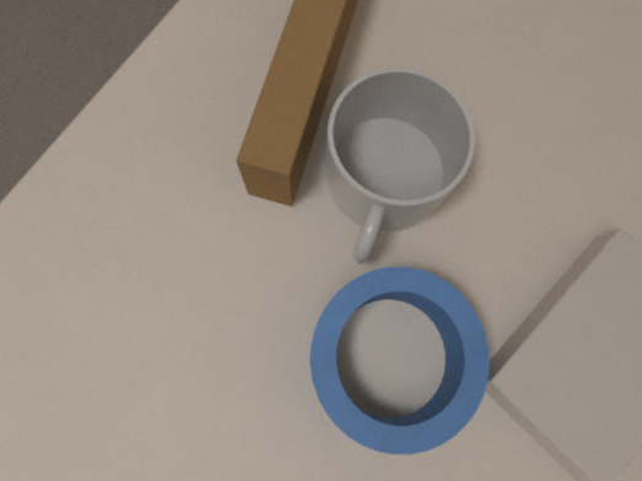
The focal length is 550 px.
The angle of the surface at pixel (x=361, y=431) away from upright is 90°.
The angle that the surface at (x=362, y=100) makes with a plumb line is 1°.
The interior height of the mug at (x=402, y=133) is 6.7 centimetres.
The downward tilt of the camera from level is 78°.
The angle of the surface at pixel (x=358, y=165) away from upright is 90°.
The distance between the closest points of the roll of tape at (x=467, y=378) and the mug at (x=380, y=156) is 0.7 centimetres.
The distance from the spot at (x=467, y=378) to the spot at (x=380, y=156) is 16.4 centimetres.
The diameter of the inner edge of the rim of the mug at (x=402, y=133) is 8.4 centimetres.
